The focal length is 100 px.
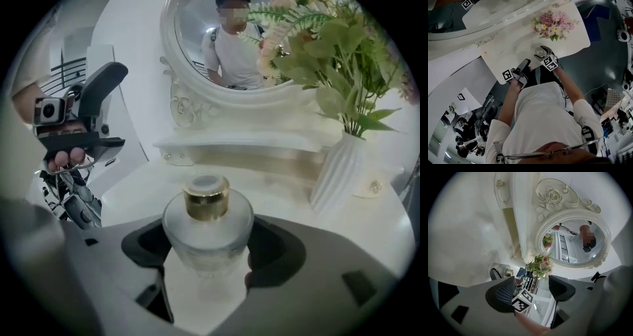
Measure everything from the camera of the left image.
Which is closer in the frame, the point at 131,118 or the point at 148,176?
the point at 148,176

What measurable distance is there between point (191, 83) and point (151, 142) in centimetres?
58.2

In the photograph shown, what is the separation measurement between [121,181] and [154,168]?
165 millimetres

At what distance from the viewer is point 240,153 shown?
0.302 meters

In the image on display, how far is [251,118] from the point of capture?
227 millimetres

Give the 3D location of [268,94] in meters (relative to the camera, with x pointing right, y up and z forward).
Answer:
(0.131, 0.164, 0.172)

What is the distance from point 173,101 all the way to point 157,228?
414 mm

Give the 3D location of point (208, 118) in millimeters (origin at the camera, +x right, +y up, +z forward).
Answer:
(-6, 157, 301)

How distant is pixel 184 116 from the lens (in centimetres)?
33.8

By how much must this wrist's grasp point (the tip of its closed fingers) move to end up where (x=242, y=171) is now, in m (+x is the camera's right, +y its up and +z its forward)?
(0.083, 0.042, 0.127)

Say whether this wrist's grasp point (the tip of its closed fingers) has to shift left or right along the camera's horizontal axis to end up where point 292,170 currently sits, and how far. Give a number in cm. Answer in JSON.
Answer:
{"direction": "right", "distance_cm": 19.8}

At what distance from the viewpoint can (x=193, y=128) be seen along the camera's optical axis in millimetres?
349

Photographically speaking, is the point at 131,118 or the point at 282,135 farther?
the point at 131,118

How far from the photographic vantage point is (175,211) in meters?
0.067

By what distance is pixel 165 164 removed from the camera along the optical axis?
0.369 m

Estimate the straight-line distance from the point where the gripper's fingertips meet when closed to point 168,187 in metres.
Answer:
0.173

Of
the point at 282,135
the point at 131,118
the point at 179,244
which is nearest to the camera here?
the point at 179,244

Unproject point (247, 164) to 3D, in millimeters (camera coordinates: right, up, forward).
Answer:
(99, 9, 253)

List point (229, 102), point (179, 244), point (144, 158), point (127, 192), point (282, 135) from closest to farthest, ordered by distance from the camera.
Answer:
point (179, 244) → point (282, 135) → point (229, 102) → point (127, 192) → point (144, 158)

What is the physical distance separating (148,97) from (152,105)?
0.199ft

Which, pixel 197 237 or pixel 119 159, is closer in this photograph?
pixel 197 237

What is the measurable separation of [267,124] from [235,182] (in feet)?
0.535

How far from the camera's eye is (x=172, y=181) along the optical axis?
0.870 ft

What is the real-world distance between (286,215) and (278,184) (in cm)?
6.8

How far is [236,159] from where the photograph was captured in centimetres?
28.3

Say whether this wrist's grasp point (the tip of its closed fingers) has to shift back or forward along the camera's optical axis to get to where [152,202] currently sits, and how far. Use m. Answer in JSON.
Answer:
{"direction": "forward", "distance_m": 0.103}

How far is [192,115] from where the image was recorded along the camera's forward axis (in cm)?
31.8
